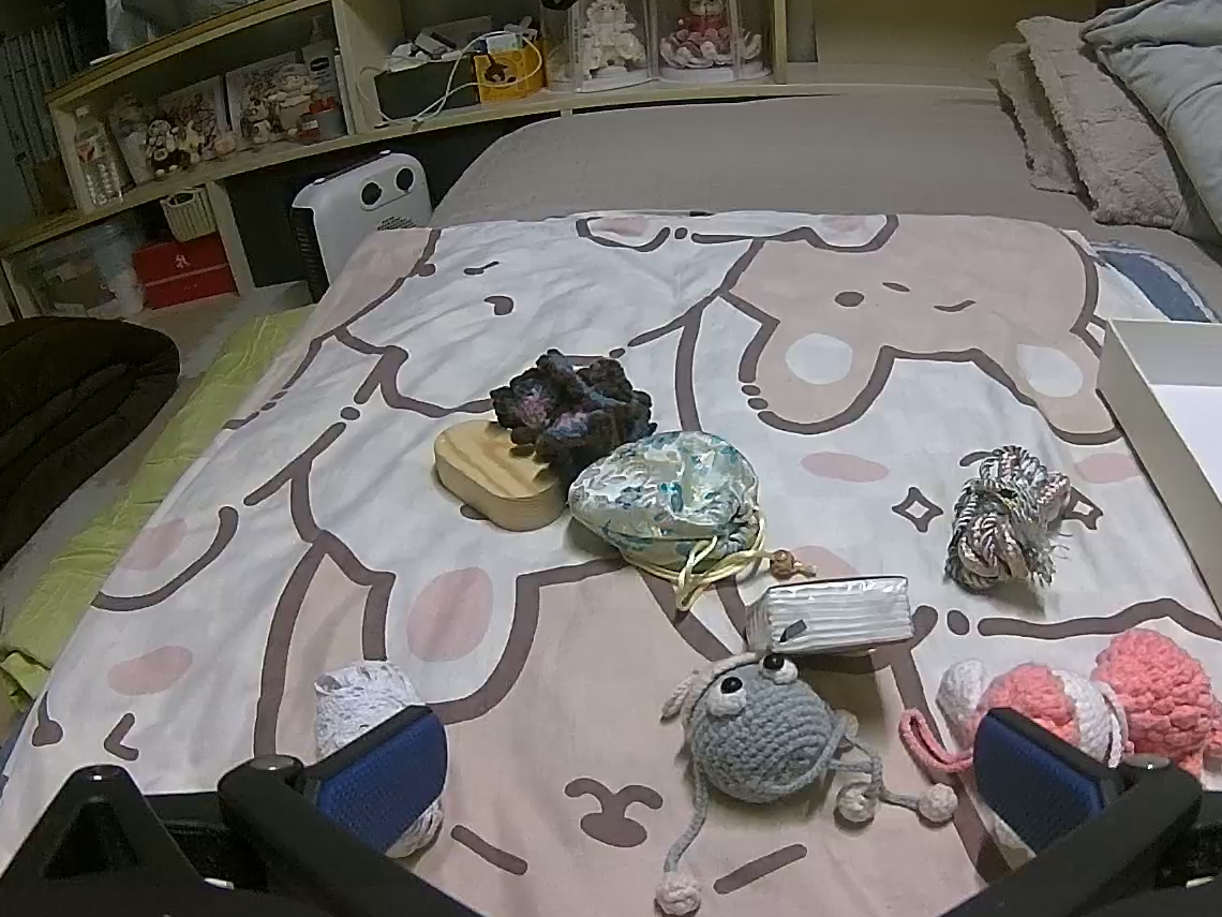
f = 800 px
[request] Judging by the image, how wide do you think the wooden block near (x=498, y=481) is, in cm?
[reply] about 4.1 cm
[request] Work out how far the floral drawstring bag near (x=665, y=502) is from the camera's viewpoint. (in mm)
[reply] about 371 mm
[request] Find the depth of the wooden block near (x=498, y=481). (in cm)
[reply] about 41.6 cm
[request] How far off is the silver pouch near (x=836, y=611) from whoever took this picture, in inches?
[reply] about 11.2 in
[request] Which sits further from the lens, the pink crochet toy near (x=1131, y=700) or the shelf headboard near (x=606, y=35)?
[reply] the shelf headboard
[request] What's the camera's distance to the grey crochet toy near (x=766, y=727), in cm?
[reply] about 26.9 cm
